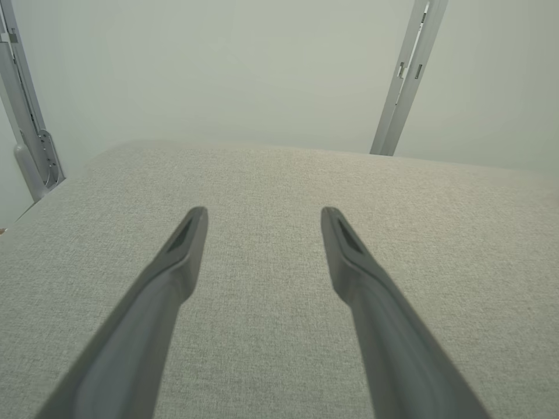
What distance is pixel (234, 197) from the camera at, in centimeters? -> approx. 35.0 cm
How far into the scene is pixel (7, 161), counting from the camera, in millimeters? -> approx. 625 mm
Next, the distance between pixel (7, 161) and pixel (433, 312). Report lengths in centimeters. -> approx. 90.9 cm
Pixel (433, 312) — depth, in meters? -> approx. 0.254 m
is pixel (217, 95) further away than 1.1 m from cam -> nope
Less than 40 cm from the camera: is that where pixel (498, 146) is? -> nope
